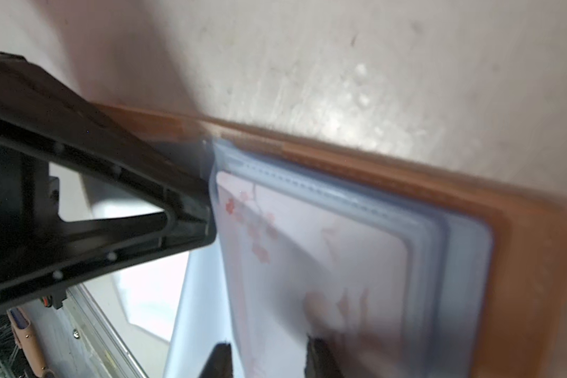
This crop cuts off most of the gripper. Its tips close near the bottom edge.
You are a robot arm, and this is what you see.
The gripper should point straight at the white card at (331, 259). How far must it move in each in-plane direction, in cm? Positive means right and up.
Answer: [+1.4, +2.7]
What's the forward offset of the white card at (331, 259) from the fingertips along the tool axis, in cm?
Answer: 0.7
